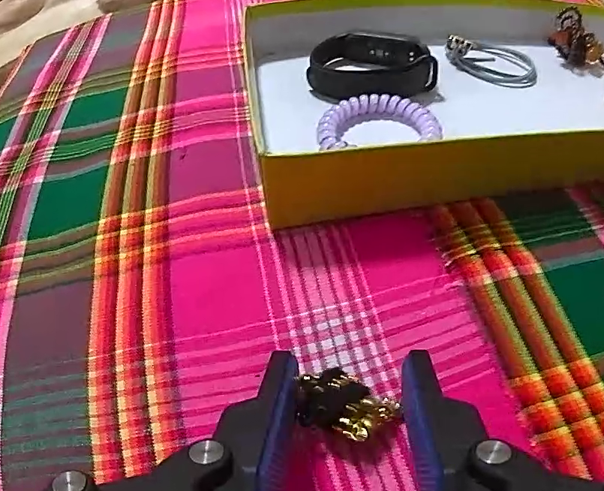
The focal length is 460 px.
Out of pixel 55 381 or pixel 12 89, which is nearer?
pixel 55 381

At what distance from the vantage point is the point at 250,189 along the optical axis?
187mm

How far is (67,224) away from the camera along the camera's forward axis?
0.181 m

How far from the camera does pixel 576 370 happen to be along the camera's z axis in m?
0.125

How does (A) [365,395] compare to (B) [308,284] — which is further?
(B) [308,284]

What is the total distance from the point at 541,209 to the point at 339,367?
107 mm

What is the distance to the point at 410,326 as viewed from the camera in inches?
5.60

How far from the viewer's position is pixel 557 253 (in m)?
0.156

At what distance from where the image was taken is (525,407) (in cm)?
12.0

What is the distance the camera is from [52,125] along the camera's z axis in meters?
0.234

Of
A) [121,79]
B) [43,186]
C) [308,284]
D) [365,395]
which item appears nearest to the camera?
[365,395]

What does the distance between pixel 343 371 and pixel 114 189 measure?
0.129 m

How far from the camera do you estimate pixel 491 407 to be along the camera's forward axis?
12.2 centimetres

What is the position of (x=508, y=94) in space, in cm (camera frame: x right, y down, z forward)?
(11.1, -8.3, 22.4)

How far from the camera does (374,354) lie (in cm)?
13.7

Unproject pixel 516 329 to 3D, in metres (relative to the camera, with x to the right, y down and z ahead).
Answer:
(0.070, 0.028, 0.138)

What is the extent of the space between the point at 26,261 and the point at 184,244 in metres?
0.072

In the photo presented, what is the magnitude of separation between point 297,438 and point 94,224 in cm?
12.1

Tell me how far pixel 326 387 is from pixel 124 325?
72 mm

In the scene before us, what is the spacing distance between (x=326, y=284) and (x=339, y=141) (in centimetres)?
7.2

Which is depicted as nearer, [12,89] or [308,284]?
[308,284]

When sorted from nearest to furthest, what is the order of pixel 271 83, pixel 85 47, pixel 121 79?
pixel 271 83 → pixel 121 79 → pixel 85 47

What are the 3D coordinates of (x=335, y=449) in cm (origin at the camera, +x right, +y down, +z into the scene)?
(0.8, 5.6, 11.9)
